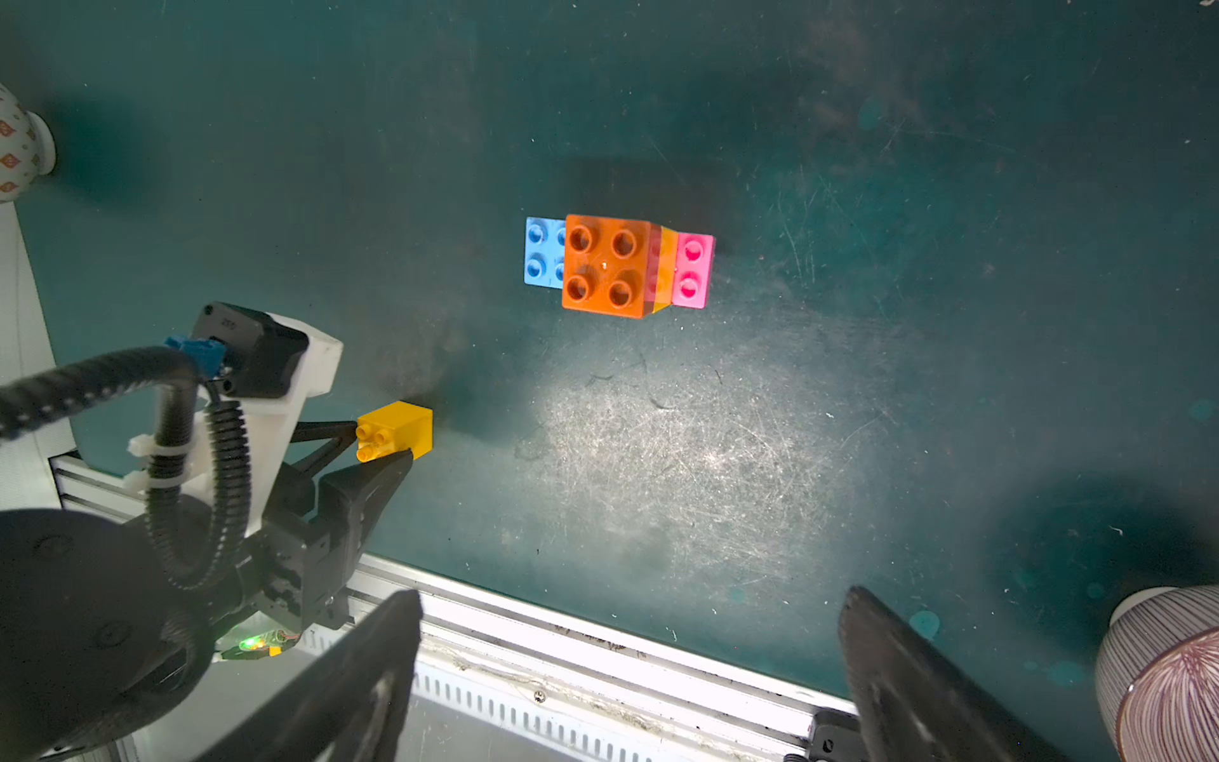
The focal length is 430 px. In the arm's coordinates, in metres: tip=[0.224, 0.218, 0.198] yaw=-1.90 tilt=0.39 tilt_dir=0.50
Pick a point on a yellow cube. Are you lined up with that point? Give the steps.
Yellow cube: at (395, 430)
Where the gripper would land: (705, 400)
Offset right in the image: about -0.205 m
Offset up in the image: about -0.026 m
Image right, in the arm's axes = (cos(yaw), sin(yaw)) = (cos(-1.90), sin(-1.90)) = (-0.323, -0.946)
Image up, in the arm's axes = (-sin(yaw), cos(yaw)) = (0.946, -0.323)
Move = offset right * image right + offset up * image up = -0.205 * (-0.323, -0.946) + (-0.026) * (0.946, -0.323) = (0.042, 0.202) m
Target = tip + move = (0.224, 0.218) + (0.042, 0.202) = (0.266, 0.420) m
Distance to move = sqrt(0.042^2 + 0.202^2) = 0.206 m
Lined up (within 0.02 m)? 0.206 >= 0.02, so no
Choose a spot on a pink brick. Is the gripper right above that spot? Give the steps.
Pink brick: at (696, 247)
Where the gripper would land: (705, 400)
Offset right in the image: about -0.002 m
Offset up in the image: about 0.084 m
Image right, in the arm's axes = (cos(yaw), sin(yaw)) = (cos(-1.90), sin(-1.90)) = (-0.323, -0.946)
Image up, in the arm's axes = (-sin(yaw), cos(yaw)) = (0.946, -0.323)
Move = offset right * image right + offset up * image up = -0.002 * (-0.323, -0.946) + 0.084 * (0.946, -0.323) = (0.080, -0.025) m
Target = tip + move = (0.224, 0.218) + (0.080, -0.025) = (0.304, 0.193) m
Distance to move = sqrt(0.080^2 + (-0.025)^2) = 0.084 m
Lined up (within 0.02 m)? 0.084 >= 0.02, so no
